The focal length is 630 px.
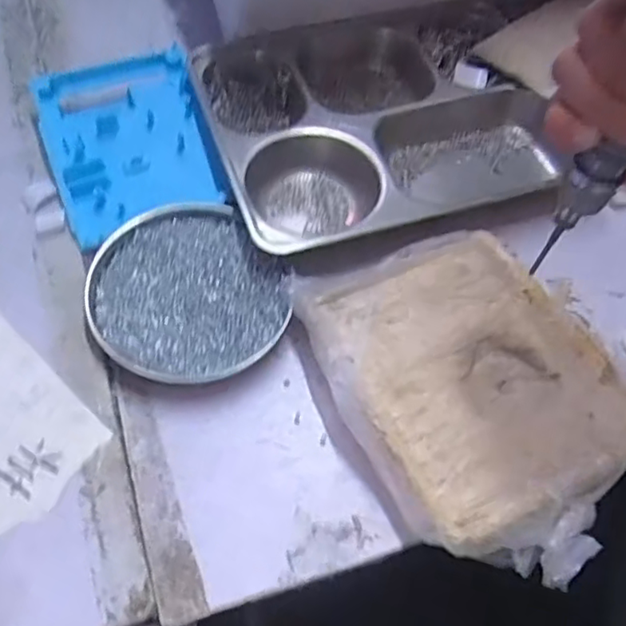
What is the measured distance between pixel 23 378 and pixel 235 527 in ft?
0.543

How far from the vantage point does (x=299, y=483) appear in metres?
0.380

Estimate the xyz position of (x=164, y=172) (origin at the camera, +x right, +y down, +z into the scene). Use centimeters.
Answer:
(-11.4, -10.7, 48.0)

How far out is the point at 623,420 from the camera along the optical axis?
0.384m

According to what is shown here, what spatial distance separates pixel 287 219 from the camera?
479 mm

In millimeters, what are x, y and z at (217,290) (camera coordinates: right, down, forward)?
(-67, -16, 438)

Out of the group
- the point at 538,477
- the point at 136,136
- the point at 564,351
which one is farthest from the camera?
the point at 136,136

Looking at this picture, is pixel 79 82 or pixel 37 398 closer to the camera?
pixel 37 398

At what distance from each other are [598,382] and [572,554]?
11.1 cm

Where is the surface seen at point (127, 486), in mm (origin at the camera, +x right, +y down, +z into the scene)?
(-110, 103, 367)

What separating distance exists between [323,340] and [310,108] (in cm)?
20.8

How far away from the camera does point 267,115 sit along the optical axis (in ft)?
1.716

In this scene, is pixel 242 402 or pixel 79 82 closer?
pixel 242 402

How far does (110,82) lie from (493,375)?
384 mm

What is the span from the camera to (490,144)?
0.535 metres

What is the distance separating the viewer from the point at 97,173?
1.564 feet

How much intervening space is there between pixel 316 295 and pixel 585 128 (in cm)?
20.5

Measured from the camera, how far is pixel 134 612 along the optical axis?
1.088 ft

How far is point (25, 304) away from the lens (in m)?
0.422

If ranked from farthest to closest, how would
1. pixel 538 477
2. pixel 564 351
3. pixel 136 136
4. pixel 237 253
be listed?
pixel 136 136, pixel 237 253, pixel 564 351, pixel 538 477

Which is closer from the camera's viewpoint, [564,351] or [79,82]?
[564,351]

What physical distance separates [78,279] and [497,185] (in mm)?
338

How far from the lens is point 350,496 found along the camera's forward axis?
1.247 feet
